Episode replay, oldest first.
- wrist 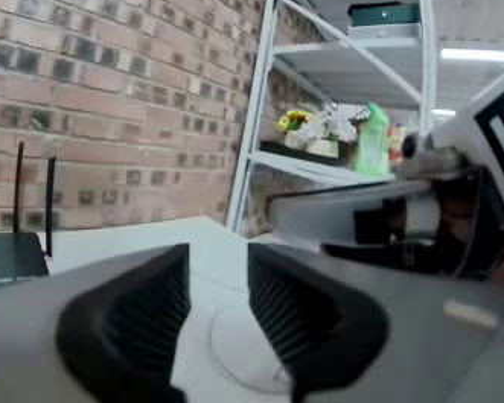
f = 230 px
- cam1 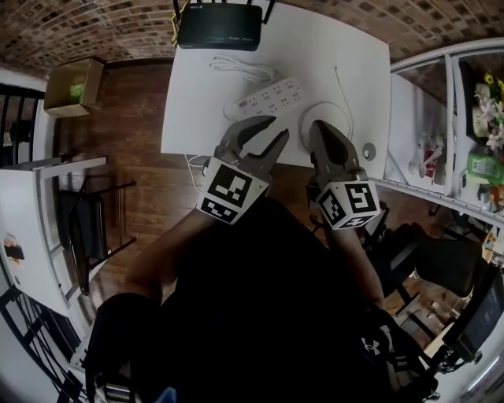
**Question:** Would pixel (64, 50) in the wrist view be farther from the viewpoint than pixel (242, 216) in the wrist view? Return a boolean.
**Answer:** False

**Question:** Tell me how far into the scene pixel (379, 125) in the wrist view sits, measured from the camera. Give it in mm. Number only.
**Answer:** 665

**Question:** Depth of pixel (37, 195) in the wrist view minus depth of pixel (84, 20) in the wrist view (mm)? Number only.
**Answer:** 79

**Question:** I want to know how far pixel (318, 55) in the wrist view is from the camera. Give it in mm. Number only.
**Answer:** 716

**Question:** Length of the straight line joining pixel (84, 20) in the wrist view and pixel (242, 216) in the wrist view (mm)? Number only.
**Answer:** 912

